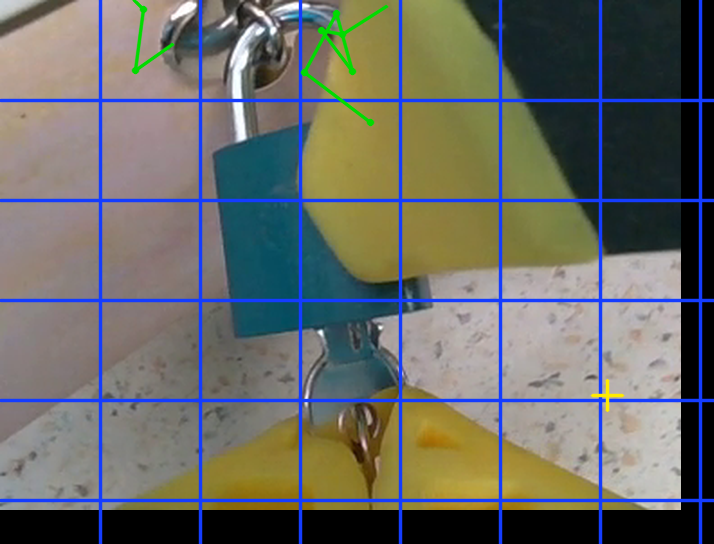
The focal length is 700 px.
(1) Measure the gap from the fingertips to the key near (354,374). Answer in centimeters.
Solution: It's 1.1 centimeters.
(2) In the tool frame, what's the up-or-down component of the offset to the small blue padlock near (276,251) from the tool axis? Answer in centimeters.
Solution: 2.7 centimeters up in the wrist view.
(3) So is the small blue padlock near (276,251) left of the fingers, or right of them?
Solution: Easy: left.
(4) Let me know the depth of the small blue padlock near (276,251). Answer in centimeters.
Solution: 8.5 centimeters or so.
